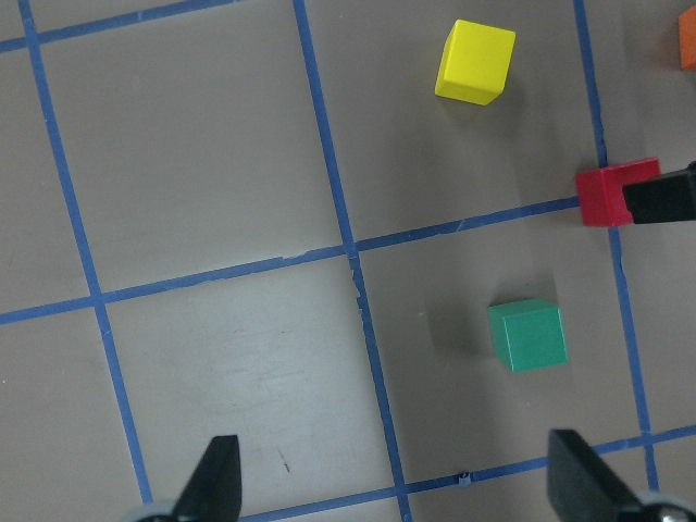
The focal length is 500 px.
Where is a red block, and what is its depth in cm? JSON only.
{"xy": [603, 203], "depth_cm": 42.3}
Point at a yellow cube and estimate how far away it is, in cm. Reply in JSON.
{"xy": [476, 53], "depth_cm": 39.9}
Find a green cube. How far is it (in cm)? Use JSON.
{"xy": [525, 326], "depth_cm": 42.3}
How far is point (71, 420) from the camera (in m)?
0.477
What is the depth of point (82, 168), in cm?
45.6
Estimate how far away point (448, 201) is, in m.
0.461
